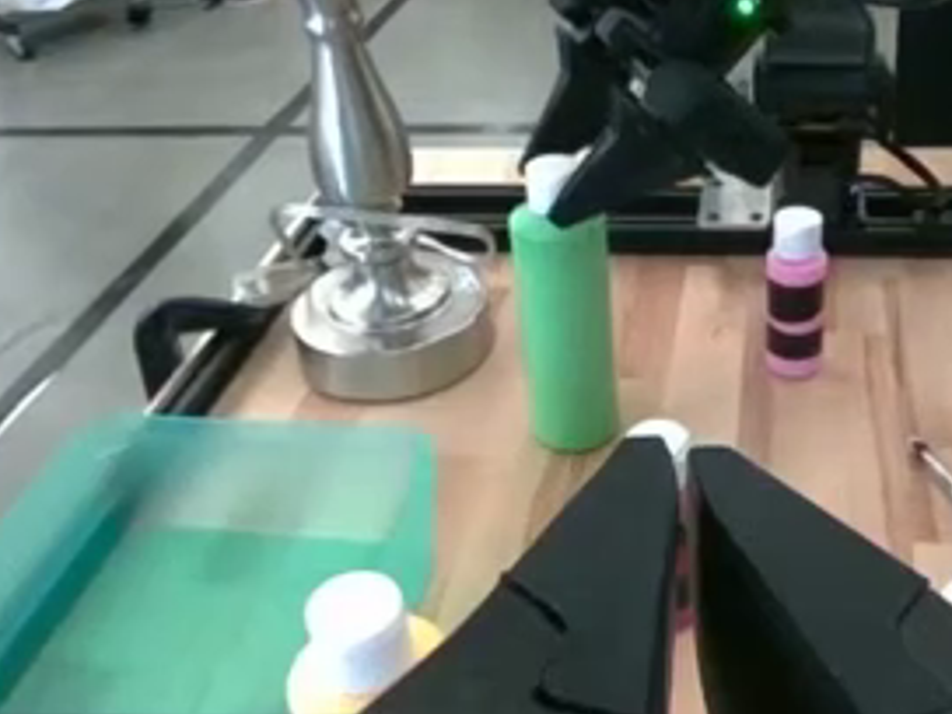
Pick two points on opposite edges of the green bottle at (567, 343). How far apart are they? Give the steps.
Physical size ≈ 13.6 cm
Edge pixels: (550, 155), (578, 448)
Apparent size = √((578 − 550)² + (448 − 155)²) = 294 px
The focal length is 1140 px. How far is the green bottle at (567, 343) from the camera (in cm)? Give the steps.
Depth = focal length × physical size / apparent size = 1140 × 13.6 / 294 = 52.7 cm
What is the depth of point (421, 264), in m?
0.638
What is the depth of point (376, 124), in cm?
59.6
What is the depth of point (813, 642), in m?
0.068
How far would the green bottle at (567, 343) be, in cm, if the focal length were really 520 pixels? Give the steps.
Depth = focal length × physical size / apparent size = 520 × 13.6 / 294 = 24.1 cm
